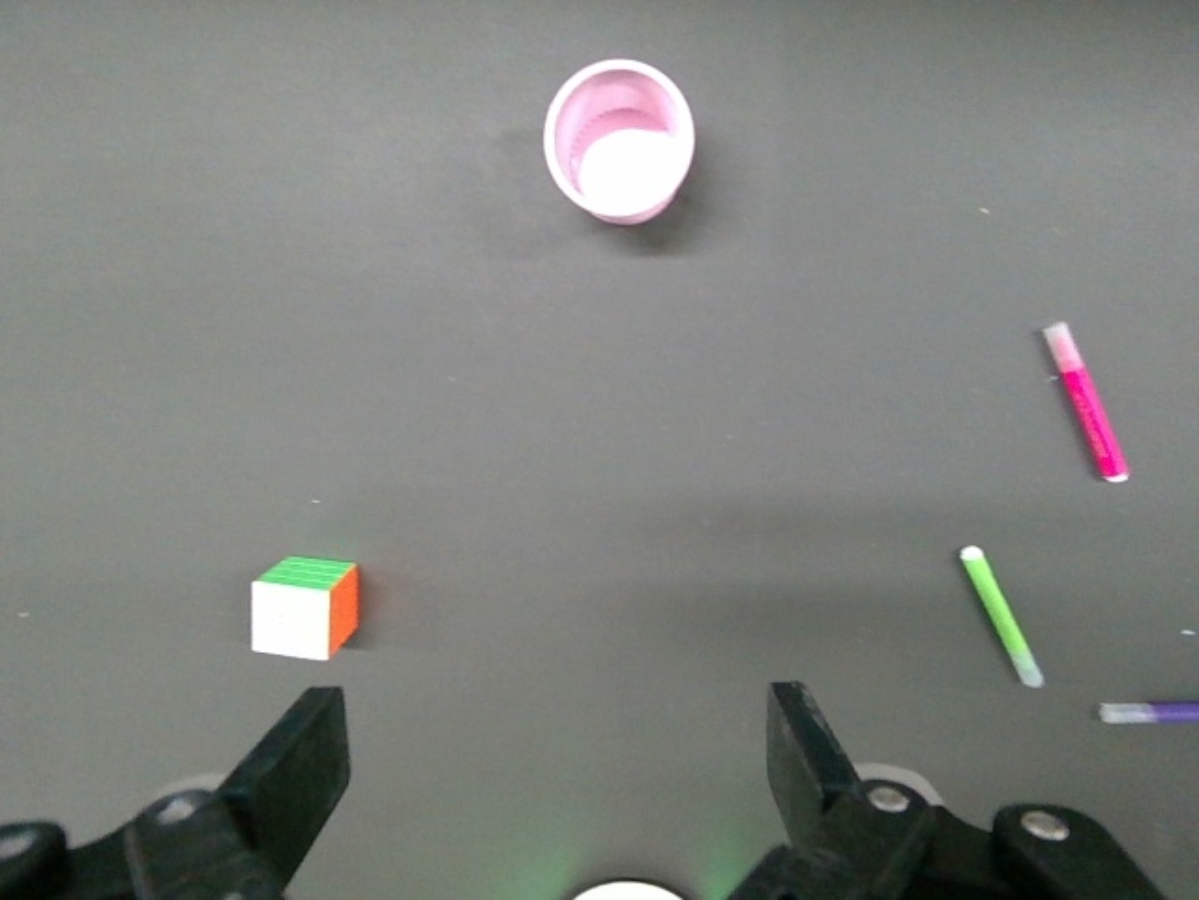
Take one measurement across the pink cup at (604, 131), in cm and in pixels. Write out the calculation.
Real size ≈ 9.5 cm
Opposite edges: (551, 101), (686, 177)
Size in the image = √((686 - 551)² + (177 - 101)²) = 155 px
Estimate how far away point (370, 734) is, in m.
0.636
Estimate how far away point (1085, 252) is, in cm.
52.2
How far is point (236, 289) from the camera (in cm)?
56.5
